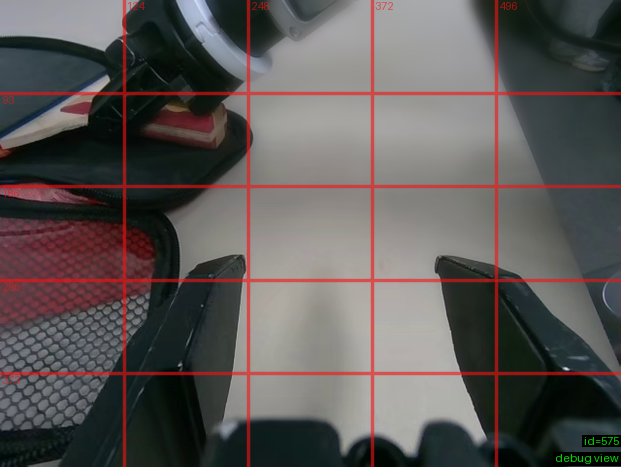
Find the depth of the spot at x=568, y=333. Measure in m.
Roughly 0.064 metres.
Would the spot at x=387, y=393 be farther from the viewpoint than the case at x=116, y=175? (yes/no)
no
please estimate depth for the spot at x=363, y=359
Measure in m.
About 0.164 metres.
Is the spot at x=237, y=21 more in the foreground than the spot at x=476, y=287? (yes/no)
no
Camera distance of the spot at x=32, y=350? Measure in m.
Roughly 0.149 metres.
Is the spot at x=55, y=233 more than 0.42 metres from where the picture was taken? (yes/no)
no
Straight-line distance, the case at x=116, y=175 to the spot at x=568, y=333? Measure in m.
Estimated: 0.208 metres.
